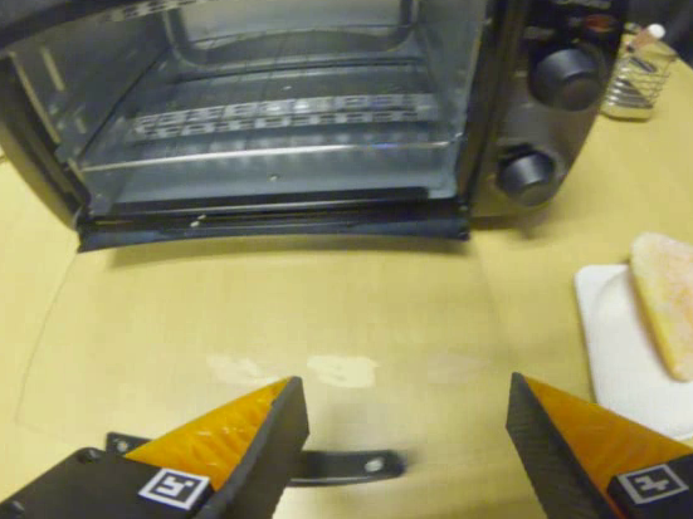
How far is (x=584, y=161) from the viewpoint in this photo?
312mm

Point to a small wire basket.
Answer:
(639, 74)

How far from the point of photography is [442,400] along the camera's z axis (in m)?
0.214

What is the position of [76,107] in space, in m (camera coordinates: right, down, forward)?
(-0.180, -0.103, 0.205)

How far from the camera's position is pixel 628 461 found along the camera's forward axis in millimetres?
73

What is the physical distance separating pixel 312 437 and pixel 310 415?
0.015 meters

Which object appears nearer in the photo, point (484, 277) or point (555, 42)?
point (555, 42)

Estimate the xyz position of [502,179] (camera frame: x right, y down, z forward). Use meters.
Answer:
(0.086, -0.051, 0.214)

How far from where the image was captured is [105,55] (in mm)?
218

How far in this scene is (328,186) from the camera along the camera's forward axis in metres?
0.256

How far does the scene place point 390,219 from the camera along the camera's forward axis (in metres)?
0.251

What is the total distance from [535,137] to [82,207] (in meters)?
0.286

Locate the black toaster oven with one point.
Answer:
[307,87]

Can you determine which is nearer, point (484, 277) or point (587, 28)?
point (587, 28)

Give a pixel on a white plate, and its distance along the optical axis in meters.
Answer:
(672, 393), 0.182 meters

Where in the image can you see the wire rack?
(269, 118)

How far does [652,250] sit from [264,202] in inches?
9.92

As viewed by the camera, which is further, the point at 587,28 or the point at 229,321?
the point at 229,321

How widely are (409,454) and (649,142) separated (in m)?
0.396

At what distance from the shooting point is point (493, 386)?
21.4 cm

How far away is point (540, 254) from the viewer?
0.261 m
